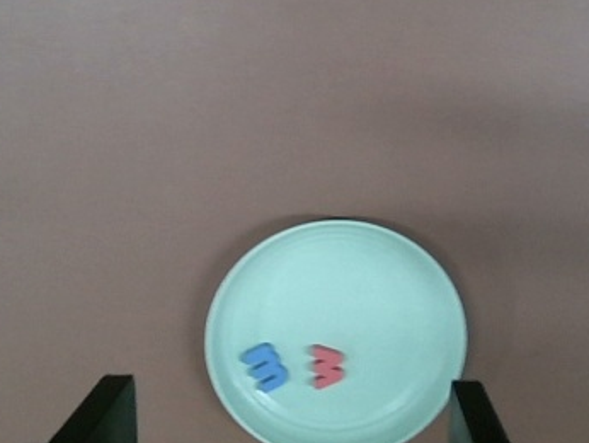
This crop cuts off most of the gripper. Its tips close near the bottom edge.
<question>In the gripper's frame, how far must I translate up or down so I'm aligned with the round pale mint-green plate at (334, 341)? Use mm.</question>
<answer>down by 104 mm</answer>
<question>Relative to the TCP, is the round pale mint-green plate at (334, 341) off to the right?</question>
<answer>yes</answer>
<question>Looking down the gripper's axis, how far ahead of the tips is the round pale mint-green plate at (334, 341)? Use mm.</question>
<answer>357 mm</answer>
